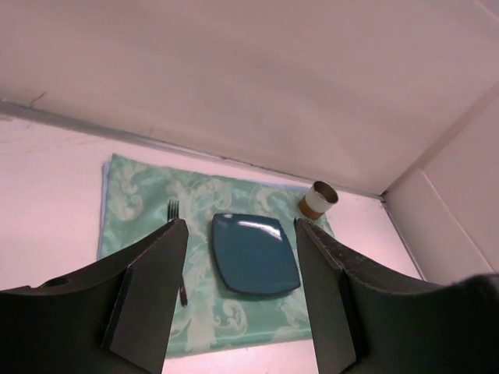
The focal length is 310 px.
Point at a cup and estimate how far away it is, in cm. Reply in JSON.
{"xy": [321, 196], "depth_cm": 79.1}
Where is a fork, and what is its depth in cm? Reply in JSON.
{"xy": [174, 204], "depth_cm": 61.9}
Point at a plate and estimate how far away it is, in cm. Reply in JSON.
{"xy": [250, 245], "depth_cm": 63.1}
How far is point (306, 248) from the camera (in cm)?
12.4
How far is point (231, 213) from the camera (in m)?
0.659
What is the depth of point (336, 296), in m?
0.081
